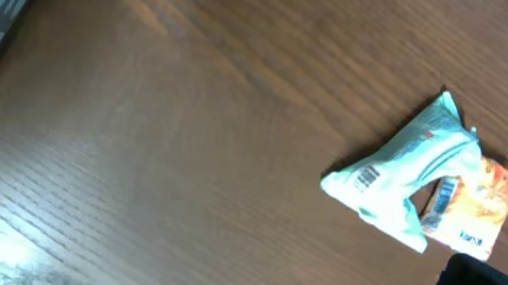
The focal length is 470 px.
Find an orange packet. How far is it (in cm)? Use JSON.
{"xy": [471, 201], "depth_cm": 36.2}
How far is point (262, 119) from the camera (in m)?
0.362
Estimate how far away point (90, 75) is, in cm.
34.0
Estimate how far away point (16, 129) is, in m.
0.332
